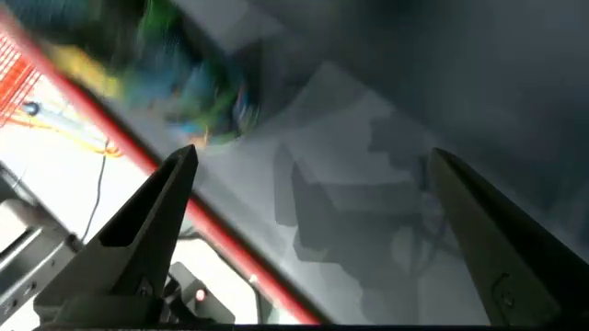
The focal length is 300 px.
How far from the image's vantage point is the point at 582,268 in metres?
0.070

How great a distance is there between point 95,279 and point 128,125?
21.5 cm

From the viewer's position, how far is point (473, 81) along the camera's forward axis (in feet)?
0.770

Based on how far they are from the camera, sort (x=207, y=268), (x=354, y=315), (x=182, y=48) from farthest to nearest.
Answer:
1. (x=207, y=268)
2. (x=354, y=315)
3. (x=182, y=48)

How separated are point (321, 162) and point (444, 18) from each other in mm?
157

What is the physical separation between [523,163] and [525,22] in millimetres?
117

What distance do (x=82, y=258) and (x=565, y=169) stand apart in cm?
28.8

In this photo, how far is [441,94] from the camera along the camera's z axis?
0.770 ft

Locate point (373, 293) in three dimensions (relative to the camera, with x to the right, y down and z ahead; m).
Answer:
(0.057, 0.091, 0.211)

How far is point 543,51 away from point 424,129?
4.50 inches

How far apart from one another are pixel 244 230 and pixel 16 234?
335 mm

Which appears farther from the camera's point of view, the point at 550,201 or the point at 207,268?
the point at 207,268

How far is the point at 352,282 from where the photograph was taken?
21.4 cm

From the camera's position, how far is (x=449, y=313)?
20.4cm

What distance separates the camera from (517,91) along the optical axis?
230 mm

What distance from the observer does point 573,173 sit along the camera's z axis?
0.215m

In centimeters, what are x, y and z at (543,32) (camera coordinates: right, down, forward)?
(20.0, -10.5, 23.8)

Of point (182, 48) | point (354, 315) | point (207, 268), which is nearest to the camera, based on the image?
point (182, 48)

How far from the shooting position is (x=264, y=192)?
0.233 meters

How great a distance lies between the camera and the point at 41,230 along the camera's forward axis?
37.6 cm

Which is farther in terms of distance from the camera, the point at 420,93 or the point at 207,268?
the point at 207,268

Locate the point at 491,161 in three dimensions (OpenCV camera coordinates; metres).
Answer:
(0.148, -0.002, 0.221)

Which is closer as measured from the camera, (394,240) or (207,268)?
(394,240)
